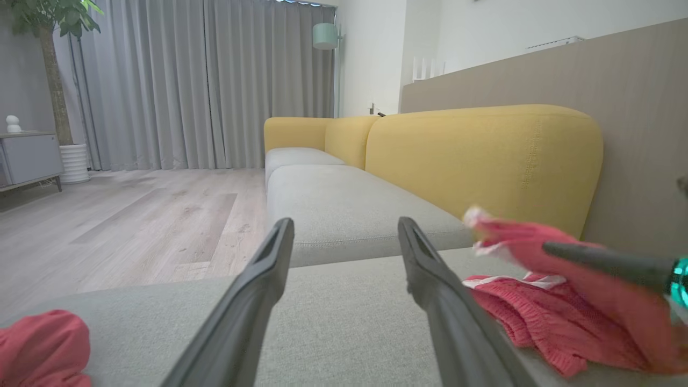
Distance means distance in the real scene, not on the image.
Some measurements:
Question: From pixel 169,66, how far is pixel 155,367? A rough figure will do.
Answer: 3.68 m

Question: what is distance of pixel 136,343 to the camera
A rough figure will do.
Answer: 0.26 m

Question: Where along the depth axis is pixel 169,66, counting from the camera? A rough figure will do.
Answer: 2.91 m

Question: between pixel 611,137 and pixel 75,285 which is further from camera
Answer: pixel 75,285

